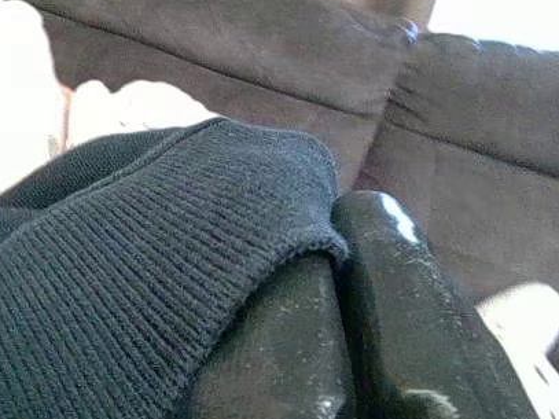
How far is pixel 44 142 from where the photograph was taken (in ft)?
2.527

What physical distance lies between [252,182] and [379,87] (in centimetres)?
91.0

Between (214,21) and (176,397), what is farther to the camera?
(214,21)

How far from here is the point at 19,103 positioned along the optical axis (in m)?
0.740

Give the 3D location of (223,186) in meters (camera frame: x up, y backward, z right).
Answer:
(0.003, -0.082, -0.008)

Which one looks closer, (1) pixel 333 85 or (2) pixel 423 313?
(2) pixel 423 313

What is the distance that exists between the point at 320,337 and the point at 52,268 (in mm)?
41

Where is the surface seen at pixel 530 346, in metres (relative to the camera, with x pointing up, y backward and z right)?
(-0.165, -0.686, 0.299)

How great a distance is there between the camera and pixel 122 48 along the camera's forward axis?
1007 mm

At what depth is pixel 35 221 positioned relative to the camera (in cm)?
8.5

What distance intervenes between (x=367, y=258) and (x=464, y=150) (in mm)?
900

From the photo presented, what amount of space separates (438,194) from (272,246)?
2.846ft

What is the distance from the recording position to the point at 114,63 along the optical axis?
99.9 cm

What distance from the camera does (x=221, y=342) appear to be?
6.3 cm

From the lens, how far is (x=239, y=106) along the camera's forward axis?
95.7 centimetres

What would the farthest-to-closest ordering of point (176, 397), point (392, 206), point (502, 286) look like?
1. point (502, 286)
2. point (392, 206)
3. point (176, 397)

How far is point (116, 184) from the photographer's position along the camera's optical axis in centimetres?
9.0

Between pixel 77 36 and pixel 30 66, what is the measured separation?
26.7 cm

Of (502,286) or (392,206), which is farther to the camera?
(502,286)

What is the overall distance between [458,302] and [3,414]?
56 millimetres

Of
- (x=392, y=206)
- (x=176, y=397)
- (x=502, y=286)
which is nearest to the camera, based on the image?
(x=176, y=397)

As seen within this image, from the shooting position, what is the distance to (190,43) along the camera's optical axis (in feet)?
3.232

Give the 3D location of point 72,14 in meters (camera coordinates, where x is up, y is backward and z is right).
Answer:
(0.367, -1.036, -0.391)
